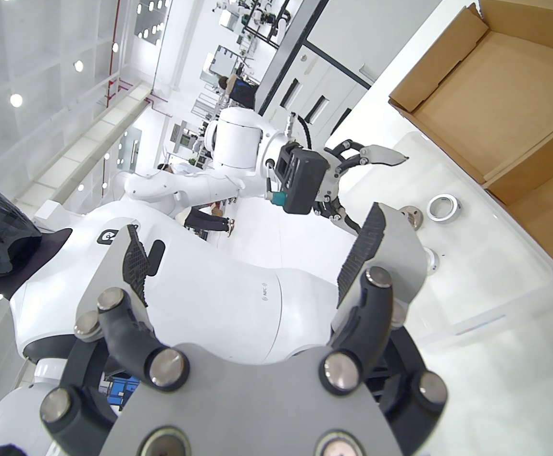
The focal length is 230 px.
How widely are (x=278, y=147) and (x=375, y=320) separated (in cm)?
28.9

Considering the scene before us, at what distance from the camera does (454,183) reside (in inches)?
15.82

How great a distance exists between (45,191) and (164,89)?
3009 mm

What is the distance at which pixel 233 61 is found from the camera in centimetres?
372.9

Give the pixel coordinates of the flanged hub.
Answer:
[411, 215]

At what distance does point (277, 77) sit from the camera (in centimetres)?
80.0

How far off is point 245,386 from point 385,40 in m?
1.090

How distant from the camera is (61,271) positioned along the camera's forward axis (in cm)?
31.7

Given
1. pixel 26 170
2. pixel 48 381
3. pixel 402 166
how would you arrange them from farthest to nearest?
pixel 26 170
pixel 402 166
pixel 48 381

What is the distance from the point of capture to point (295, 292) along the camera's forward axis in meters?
0.506

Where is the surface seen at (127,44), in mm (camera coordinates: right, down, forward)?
(-3061, -3748, 4069)

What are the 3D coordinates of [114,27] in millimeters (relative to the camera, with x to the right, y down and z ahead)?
(-3190, -3936, 3797)

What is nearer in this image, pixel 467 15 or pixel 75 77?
pixel 467 15

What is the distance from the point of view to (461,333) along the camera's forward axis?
333mm

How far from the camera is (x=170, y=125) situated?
486.1 centimetres

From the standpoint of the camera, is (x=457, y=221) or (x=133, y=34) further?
(x=133, y=34)

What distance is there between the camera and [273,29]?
7.763ft

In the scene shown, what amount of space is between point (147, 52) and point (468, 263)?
6076mm
